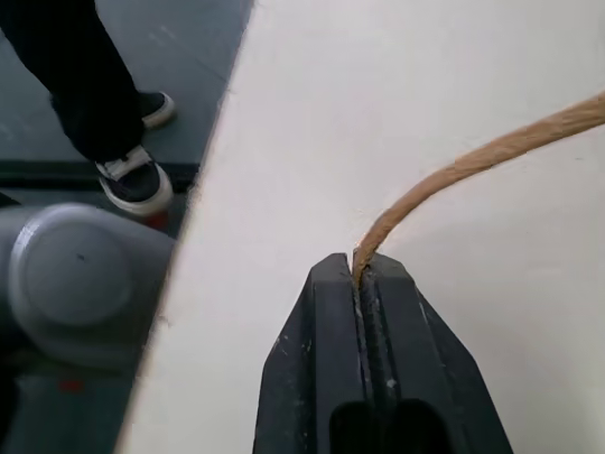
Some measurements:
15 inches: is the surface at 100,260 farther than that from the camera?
no
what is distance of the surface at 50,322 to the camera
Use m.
0.214 metres
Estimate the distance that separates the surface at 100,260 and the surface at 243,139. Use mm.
146 millimetres
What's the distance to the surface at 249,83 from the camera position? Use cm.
14.4 centimetres
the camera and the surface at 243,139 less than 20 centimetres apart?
yes
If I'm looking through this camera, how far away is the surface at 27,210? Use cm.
24.3 centimetres
